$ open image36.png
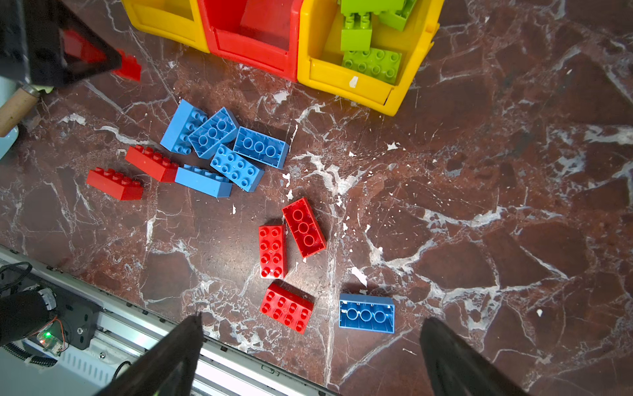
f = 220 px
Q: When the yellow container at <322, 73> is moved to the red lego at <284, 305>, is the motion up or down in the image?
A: down
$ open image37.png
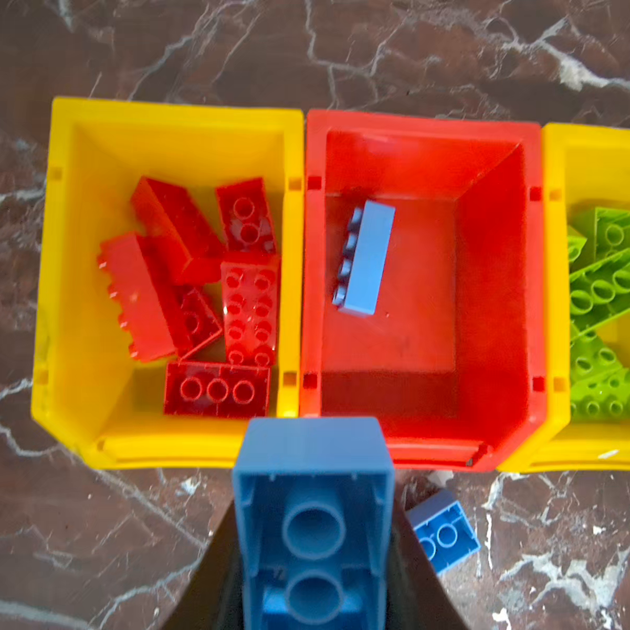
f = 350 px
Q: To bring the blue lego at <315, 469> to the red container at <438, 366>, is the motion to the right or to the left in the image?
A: right
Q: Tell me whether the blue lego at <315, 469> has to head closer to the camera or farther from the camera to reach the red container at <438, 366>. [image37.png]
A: farther
